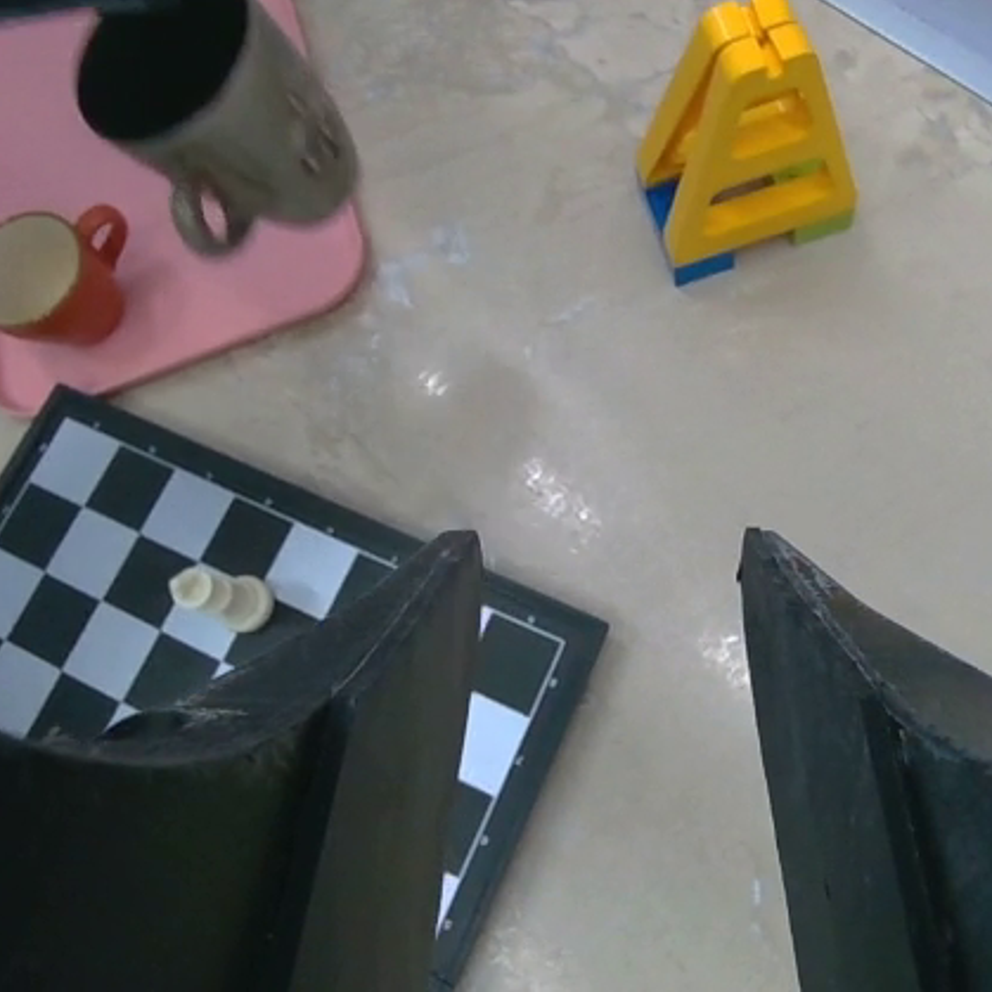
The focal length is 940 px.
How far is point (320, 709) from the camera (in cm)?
7.8
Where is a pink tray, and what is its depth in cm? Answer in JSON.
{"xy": [22, 145], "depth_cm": 55.2}
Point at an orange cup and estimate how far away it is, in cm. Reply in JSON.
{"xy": [39, 275], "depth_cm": 45.7}
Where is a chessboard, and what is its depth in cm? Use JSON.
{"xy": [48, 630], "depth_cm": 43.9}
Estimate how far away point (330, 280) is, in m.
0.499
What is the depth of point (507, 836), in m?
0.390
